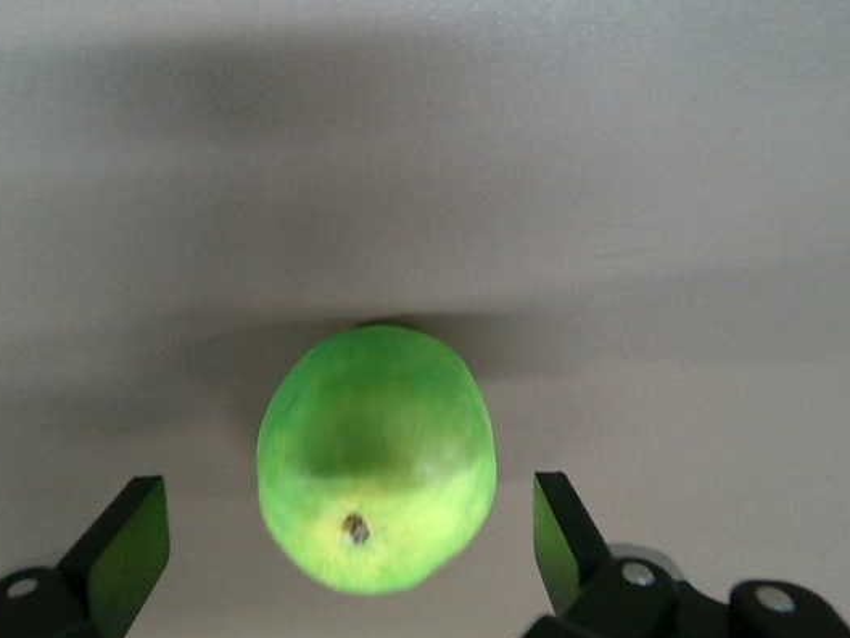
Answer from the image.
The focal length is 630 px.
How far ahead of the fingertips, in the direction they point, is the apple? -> I'd say 2.0 cm.
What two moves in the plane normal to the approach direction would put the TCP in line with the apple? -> 0.6 cm right and 0.0 cm up, then it's aligned.
